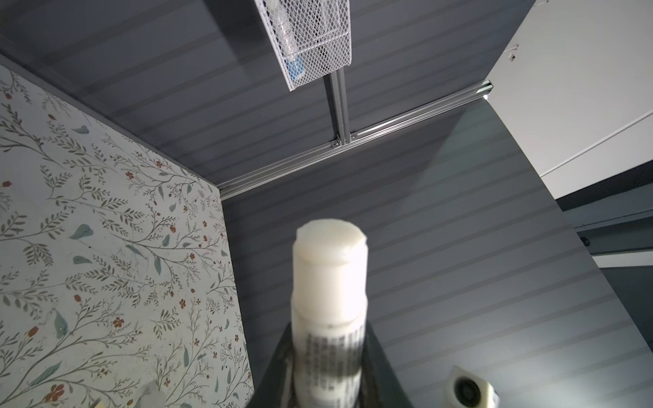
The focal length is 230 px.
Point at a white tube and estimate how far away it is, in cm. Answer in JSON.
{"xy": [328, 282], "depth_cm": 6.5}
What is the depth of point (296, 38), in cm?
33.4
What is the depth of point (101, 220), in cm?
36.2
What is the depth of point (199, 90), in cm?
46.4
